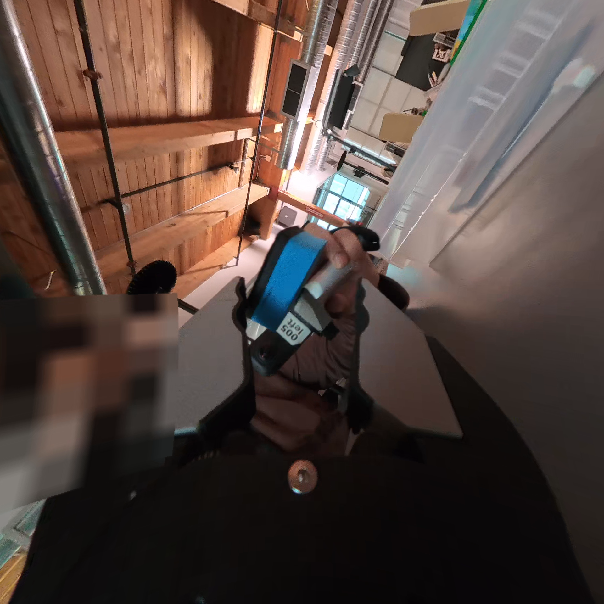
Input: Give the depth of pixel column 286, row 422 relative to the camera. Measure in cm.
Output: 44.3
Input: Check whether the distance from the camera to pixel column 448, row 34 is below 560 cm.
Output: yes
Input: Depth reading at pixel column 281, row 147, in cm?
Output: 447.6
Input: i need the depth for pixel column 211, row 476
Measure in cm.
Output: 4.9
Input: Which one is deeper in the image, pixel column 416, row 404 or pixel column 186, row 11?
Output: pixel column 186, row 11
